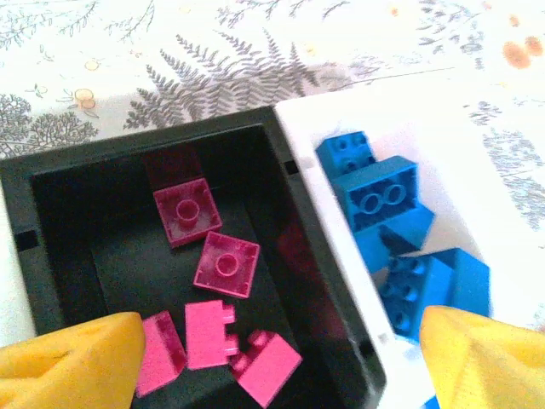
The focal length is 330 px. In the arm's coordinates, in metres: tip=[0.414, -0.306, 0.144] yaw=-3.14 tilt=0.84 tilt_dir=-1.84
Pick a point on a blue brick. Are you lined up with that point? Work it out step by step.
Blue brick: at (417, 285)
Where the gripper would land if lowered vertically: (232, 326)
Offset right in the picture: about 0.100 m
Offset up in the picture: about 0.021 m
Picture right, in the arm's axes = (cos(yaw), sin(yaw)) = (cos(-3.14), sin(-3.14)) = (-1.000, -0.002)
Picture up, in the arm's axes = (-sin(yaw), cos(yaw)) = (0.002, -1.000)
Move = offset right * picture right + offset up * picture up = 0.100 * (-1.000, -0.002) + 0.021 * (0.002, -1.000) = (-0.100, -0.021) m
Target = tip + move = (0.414, -0.306) + (-0.100, -0.021) = (0.314, -0.327) m
Length of the move = sqrt((-0.100)^2 + (-0.021)^2) = 0.102 m
Lined up (within 0.02 m)? 0.102 >= 0.02, so no
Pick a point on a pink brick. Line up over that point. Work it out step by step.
Pink brick: at (226, 268)
Where the gripper would land if lowered vertically: (232, 326)
Offset right in the picture: about -0.003 m
Offset up in the picture: about 0.032 m
Picture right, in the arm's axes = (cos(yaw), sin(yaw)) = (cos(-3.14), sin(-3.14)) = (-1.000, -0.002)
Picture up, in the arm's axes = (-sin(yaw), cos(yaw)) = (0.002, -1.000)
Move = offset right * picture right + offset up * picture up = -0.003 * (-1.000, -0.002) + 0.032 * (0.002, -1.000) = (0.003, -0.032) m
Target = tip + move = (0.414, -0.306) + (0.003, -0.032) = (0.417, -0.338) m
Length of the move = sqrt(0.003^2 + (-0.032)^2) = 0.032 m
Lined up before moving (within 0.02 m)? 0.032 >= 0.02, so no
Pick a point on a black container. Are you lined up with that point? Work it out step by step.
Black container: at (97, 257)
Where the gripper would land if lowered vertically: (232, 326)
Offset right in the picture: about -0.077 m
Offset up in the picture: about 0.038 m
Picture right, in the arm's axes = (cos(yaw), sin(yaw)) = (cos(-3.14), sin(-3.14)) = (-1.000, -0.002)
Picture up, in the arm's axes = (-sin(yaw), cos(yaw)) = (0.002, -1.000)
Move = offset right * picture right + offset up * picture up = -0.077 * (-1.000, -0.002) + 0.038 * (0.002, -1.000) = (0.077, -0.038) m
Target = tip + move = (0.414, -0.306) + (0.077, -0.038) = (0.491, -0.344) m
Length of the move = sqrt(0.077^2 + (-0.038)^2) = 0.086 m
Lined up (within 0.02 m)? 0.086 >= 0.02, so no
